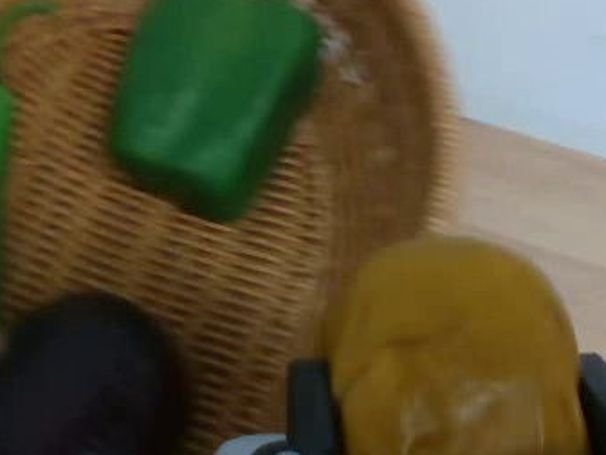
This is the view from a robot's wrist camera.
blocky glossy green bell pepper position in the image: column 213, row 85
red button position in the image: Not in the image
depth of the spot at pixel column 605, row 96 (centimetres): 45.4
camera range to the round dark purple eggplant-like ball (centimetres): 33.2
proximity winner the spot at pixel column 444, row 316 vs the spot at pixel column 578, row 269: spot at pixel column 444, row 316
